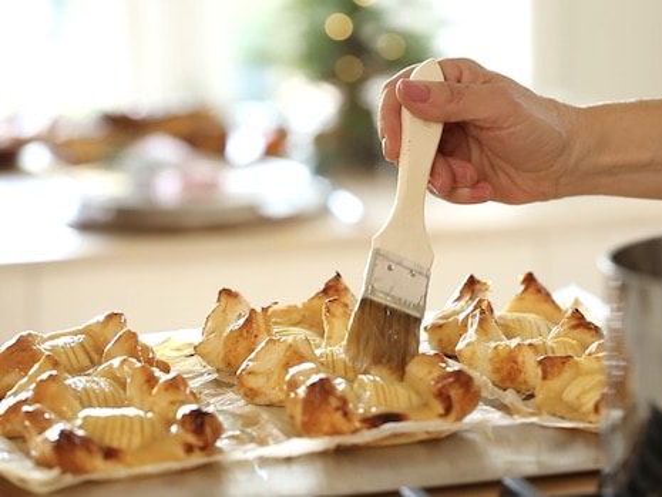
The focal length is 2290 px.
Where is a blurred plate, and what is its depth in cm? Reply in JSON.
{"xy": [208, 207], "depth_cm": 264.5}
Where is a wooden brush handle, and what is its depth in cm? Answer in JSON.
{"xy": [413, 181], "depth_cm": 142.6}
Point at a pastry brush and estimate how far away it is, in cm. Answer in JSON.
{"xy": [399, 254], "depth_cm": 140.0}
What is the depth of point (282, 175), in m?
2.906
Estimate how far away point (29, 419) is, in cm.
132.0
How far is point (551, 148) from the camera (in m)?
1.615
